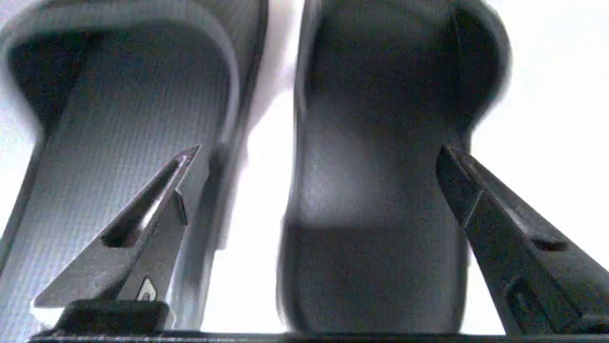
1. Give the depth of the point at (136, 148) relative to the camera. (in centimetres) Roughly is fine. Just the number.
17
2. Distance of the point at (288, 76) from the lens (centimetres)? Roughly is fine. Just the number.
21
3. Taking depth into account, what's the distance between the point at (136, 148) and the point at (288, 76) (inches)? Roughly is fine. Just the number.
4
